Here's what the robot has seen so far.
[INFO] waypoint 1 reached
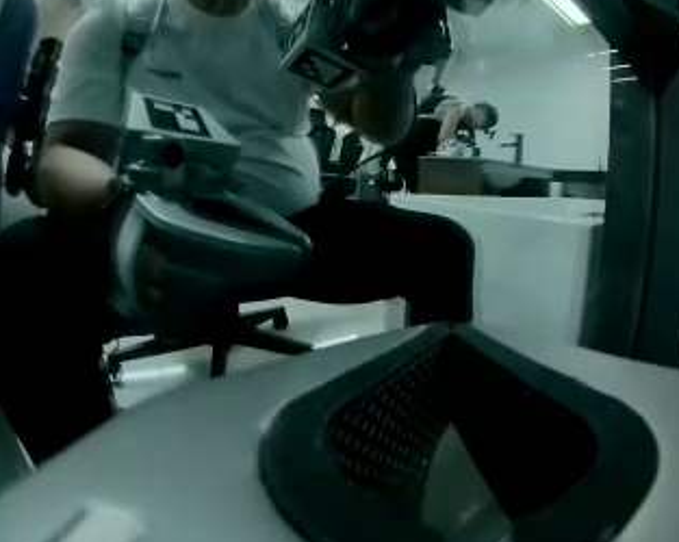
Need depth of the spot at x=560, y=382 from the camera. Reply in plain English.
The depth is 0.069 meters.
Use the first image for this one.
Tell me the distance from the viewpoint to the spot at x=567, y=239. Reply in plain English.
0.541 meters, roughly.
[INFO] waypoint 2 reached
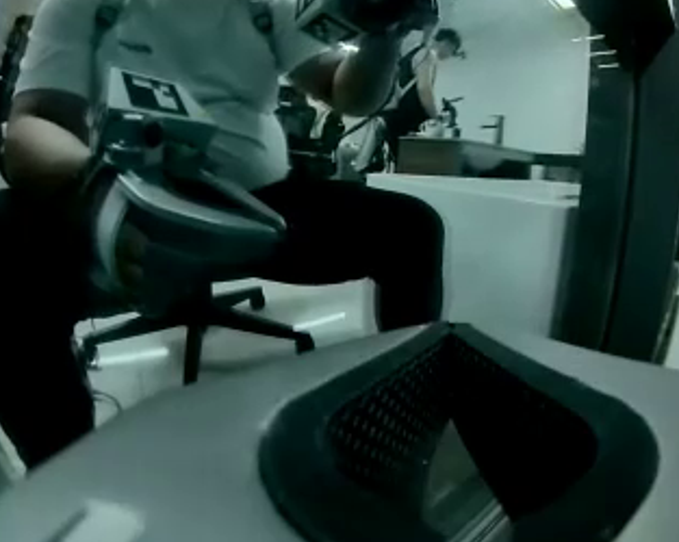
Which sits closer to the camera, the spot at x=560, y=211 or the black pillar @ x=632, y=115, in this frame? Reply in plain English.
The black pillar @ x=632, y=115 is in front.
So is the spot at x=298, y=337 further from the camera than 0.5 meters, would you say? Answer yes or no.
Yes
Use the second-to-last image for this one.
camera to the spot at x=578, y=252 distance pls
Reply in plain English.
Close to 0.528 meters.
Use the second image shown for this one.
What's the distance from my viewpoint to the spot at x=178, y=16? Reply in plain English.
0.396 meters from the camera.
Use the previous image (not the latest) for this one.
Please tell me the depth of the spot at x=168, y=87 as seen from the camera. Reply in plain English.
0.435 meters from the camera.
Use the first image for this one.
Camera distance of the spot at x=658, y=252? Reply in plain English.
The depth is 0.402 meters.
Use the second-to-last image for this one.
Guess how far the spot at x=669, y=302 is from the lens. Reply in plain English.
The camera is 0.401 meters from the spot at x=669, y=302.
